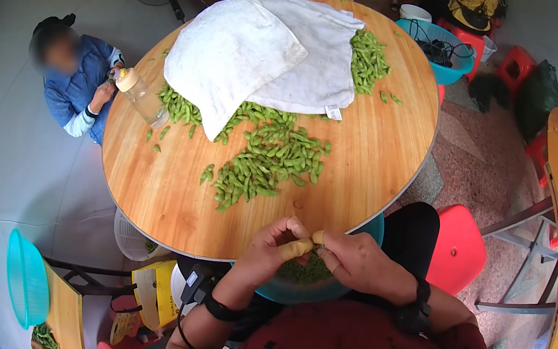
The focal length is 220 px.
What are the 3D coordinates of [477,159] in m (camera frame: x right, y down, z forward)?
(1.368, -0.077, 1.078)

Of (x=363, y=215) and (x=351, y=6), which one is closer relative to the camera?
(x=363, y=215)

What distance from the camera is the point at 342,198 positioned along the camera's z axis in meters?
0.402

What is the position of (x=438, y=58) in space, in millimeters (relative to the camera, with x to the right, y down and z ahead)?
(722, -515, 711)

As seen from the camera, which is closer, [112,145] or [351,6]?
[112,145]

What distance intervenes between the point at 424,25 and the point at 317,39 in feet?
2.604

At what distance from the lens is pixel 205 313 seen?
27.8 centimetres

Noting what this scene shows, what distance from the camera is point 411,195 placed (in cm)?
108.6

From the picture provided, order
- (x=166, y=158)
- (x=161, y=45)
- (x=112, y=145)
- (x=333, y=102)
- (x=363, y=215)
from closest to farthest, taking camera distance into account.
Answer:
(x=363, y=215)
(x=333, y=102)
(x=166, y=158)
(x=112, y=145)
(x=161, y=45)

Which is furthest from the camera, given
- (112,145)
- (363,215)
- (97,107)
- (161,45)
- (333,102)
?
(161,45)

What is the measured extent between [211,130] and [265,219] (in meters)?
0.234

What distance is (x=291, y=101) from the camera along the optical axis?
0.443 m

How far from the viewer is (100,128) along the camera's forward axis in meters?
0.787

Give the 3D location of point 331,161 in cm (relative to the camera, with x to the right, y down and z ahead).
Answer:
(10.5, -2.6, 43.7)

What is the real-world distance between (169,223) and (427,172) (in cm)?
131.0

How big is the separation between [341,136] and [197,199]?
0.333 meters

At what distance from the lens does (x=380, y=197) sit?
390 millimetres

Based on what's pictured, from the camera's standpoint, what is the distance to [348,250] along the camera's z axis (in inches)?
10.12

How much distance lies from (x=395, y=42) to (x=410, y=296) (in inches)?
28.33

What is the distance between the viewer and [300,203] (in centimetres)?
41.2

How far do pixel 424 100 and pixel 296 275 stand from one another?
23.54 inches

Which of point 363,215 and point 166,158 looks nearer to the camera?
point 363,215

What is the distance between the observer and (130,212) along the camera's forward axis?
0.458 meters
